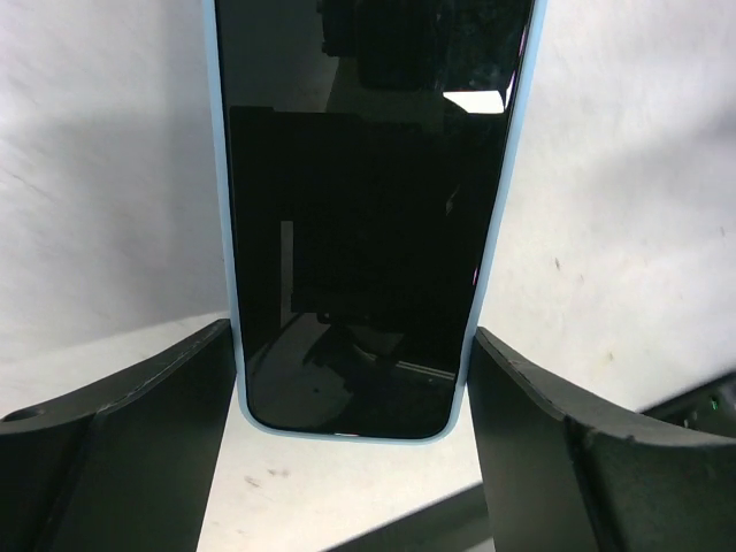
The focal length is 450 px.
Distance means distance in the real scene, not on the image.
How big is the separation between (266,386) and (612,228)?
18.4 centimetres

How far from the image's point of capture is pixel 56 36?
9.9 centimetres

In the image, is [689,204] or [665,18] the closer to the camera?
[665,18]

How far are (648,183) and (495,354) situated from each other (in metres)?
0.157

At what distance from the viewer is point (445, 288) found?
0.128 metres

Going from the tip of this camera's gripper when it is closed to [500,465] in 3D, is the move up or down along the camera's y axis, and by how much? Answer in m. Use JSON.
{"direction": "down", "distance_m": 0.027}

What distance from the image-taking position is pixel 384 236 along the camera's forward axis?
4.72 inches

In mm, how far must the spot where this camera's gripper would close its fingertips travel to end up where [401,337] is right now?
21

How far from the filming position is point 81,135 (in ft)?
0.365

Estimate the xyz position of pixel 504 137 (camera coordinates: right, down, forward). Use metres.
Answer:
(0.034, -0.035, 0.109)

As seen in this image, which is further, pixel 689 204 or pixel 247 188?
pixel 689 204

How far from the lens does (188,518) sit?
0.107 metres

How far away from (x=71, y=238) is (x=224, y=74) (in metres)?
0.065

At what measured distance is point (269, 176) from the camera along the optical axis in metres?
0.112

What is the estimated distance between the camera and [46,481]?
6.0 centimetres

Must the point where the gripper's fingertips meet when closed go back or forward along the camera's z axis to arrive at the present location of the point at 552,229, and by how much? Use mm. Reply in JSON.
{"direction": "forward", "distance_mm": 56}

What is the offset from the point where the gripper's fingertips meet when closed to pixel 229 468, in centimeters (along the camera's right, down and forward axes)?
(-6.0, 7.2, 6.4)

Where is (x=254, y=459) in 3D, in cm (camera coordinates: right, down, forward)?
(-5.3, 8.6, 21.7)

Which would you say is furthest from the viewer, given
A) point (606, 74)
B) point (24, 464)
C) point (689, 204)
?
point (689, 204)

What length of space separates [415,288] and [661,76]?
0.142m

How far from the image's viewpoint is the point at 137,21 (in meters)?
0.103

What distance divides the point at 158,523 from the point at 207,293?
7.7cm

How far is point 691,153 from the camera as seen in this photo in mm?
214

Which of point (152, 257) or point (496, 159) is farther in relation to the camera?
point (152, 257)

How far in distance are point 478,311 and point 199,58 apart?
101 millimetres

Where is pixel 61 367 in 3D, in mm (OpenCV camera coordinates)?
(-100, 28, 147)

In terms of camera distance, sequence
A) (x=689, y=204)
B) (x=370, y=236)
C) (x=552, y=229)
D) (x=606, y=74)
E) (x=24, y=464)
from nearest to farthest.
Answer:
(x=24, y=464), (x=370, y=236), (x=606, y=74), (x=552, y=229), (x=689, y=204)
